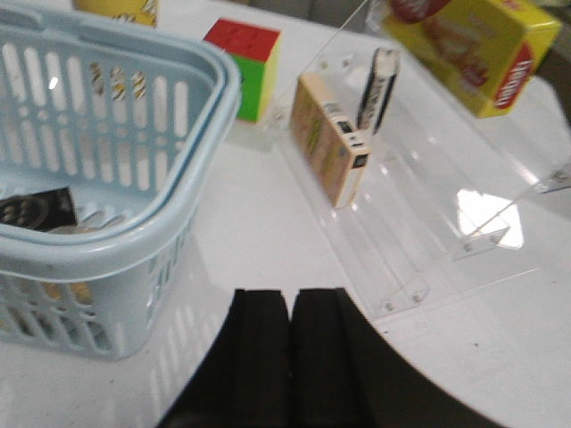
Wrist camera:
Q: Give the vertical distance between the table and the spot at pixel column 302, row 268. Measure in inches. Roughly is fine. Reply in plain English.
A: It's 0 inches up.
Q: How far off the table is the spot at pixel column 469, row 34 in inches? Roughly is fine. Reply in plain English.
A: It's 8 inches up.
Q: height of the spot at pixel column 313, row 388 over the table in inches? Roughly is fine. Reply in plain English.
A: It's 11 inches up.
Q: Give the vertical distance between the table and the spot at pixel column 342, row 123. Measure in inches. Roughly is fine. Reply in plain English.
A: Its height is 3 inches.
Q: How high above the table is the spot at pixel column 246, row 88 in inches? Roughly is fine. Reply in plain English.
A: It's 2 inches up.
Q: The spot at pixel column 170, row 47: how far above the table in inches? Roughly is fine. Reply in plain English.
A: It's 7 inches up.
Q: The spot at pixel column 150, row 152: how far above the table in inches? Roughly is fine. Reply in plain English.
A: It's 3 inches up.
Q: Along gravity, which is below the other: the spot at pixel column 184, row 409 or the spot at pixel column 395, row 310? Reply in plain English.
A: It's the spot at pixel column 395, row 310.
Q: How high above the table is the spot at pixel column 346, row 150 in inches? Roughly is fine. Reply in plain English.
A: It's 3 inches up.
